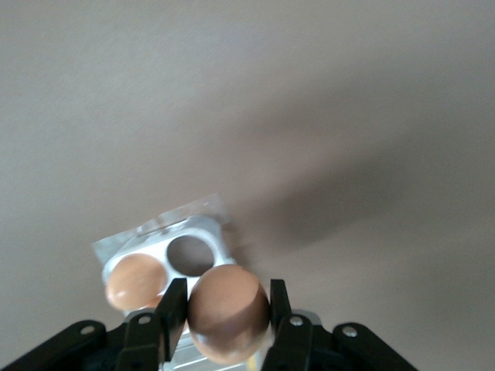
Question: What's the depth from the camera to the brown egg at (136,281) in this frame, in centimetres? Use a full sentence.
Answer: The camera sees the brown egg at (136,281) at a depth of 23 centimetres.

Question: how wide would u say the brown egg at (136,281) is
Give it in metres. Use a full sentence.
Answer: Side to side, the width of the brown egg at (136,281) is about 0.04 metres.

